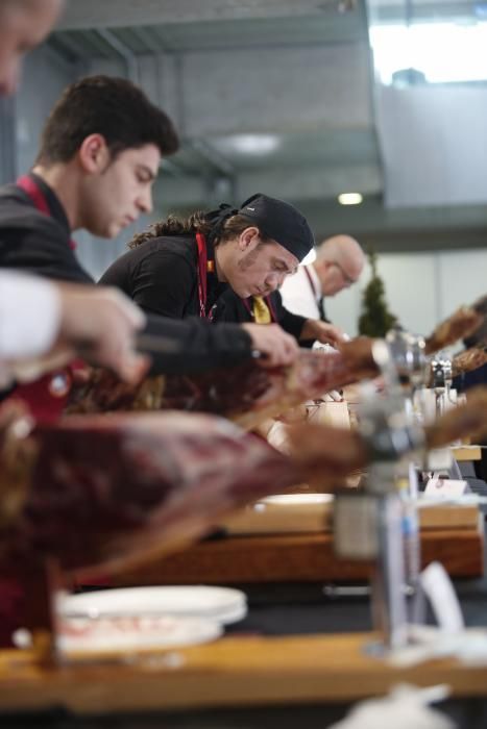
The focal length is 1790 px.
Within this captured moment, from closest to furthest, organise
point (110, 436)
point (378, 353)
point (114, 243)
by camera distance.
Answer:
point (110, 436) → point (378, 353) → point (114, 243)

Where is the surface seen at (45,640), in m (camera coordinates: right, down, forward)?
(-0.25, 0.35, 2.28)

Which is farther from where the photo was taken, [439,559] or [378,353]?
[439,559]

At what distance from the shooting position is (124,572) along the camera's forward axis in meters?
3.30

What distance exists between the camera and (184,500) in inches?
79.7

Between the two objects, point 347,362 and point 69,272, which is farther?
point 347,362

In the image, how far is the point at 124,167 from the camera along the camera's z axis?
3105 millimetres

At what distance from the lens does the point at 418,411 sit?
497 centimetres

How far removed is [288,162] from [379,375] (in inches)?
609

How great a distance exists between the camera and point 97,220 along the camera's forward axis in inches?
123

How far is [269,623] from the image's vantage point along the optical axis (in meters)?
2.72

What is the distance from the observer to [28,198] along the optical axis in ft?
10.0

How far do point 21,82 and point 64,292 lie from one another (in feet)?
35.2

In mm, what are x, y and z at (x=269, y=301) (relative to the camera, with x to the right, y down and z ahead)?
(93, -225, 6409)

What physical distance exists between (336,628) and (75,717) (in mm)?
653

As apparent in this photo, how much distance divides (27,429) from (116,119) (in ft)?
3.46

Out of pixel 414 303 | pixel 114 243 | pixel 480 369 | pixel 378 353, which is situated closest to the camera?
pixel 378 353

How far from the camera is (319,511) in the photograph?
3298mm

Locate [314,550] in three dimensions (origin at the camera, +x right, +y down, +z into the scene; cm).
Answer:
(13, 34, 325)

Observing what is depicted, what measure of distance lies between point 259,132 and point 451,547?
11204mm

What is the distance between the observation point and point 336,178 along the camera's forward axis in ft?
63.1

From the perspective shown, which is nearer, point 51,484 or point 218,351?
point 51,484

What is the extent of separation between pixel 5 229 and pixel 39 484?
3.00ft
